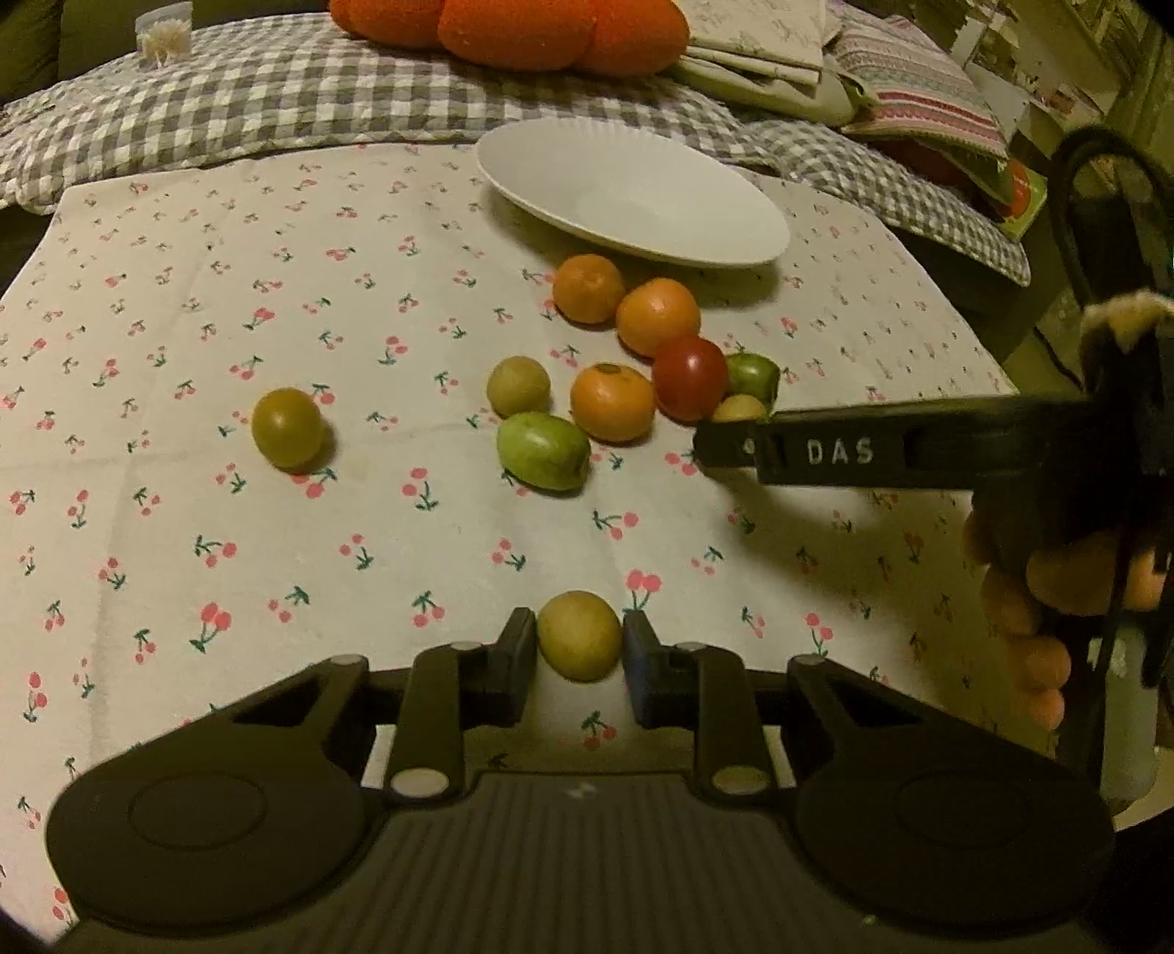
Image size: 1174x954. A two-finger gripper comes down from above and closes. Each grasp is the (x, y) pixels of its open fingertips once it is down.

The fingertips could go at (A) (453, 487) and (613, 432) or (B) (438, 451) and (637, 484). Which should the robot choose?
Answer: B

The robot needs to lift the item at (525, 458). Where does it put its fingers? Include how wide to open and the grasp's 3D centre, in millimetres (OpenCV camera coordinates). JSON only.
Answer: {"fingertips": [[470, 437], [609, 489]], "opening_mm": 57, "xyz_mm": [-15, -12, 209]}

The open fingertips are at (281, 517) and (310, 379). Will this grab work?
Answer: Yes

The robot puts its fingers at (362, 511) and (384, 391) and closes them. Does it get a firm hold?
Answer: No

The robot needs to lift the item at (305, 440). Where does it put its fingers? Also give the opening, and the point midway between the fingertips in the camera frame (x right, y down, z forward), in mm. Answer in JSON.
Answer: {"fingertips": [[233, 462], [349, 419]], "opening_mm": 50, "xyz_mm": [-111, -21, 190]}

